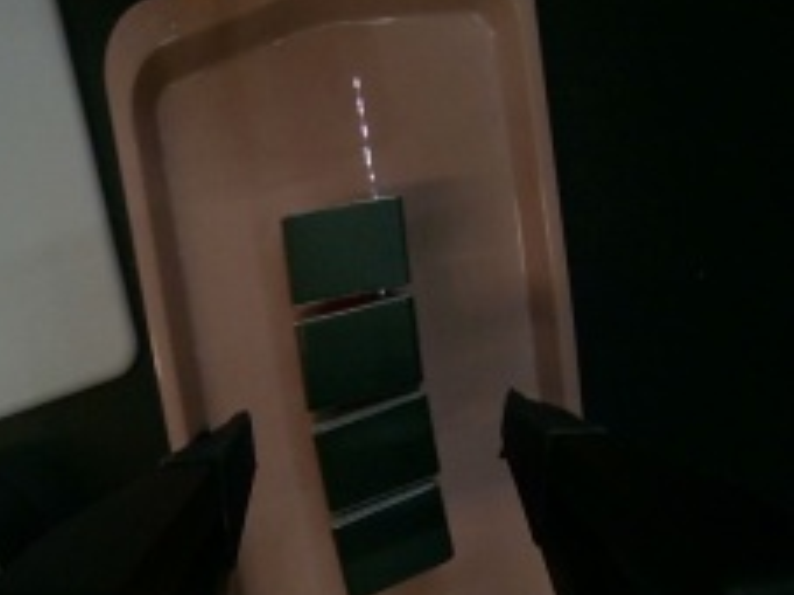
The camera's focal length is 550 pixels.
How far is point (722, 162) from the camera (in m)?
0.227
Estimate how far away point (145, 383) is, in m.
0.201
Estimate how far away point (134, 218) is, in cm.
18.9
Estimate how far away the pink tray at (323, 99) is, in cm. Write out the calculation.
True size ≈ 15.7 cm
Edges: (158, 385), (571, 312)
Apparent size = √((571 - 158)² + (385 - 312)²) = 419 px
Depth = focal length · true size / apparent size = 550 · 15.7 / 419 = 20.6 cm
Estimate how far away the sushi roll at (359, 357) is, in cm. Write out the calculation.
True size ≈ 3.8 cm
Edges: (301, 369), (418, 345)
Apparent size = √((418 - 301)² + (369 - 345)²) = 119 px
Depth = focal length · true size / apparent size = 550 · 3.8 / 119 = 17.6 cm
